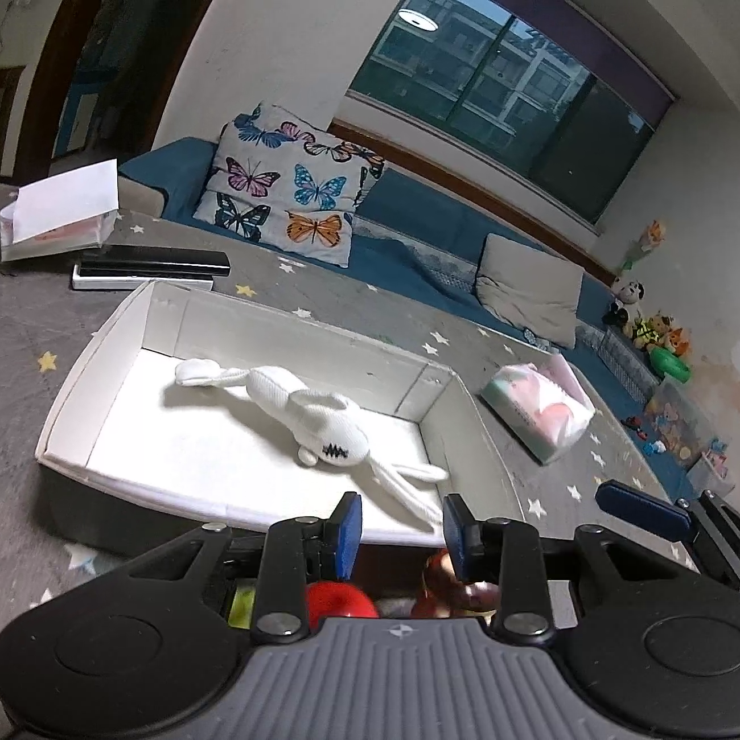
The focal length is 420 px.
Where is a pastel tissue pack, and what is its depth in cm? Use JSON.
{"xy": [537, 410], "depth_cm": 46.9}
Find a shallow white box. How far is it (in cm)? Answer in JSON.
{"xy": [93, 364], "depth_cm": 19.9}
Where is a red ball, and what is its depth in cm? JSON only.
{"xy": [342, 600], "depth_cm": 19.4}
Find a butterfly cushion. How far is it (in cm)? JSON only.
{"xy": [292, 193], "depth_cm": 140.2}
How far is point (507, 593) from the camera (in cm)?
7.0
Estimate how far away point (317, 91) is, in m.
1.509
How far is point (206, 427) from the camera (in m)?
0.286
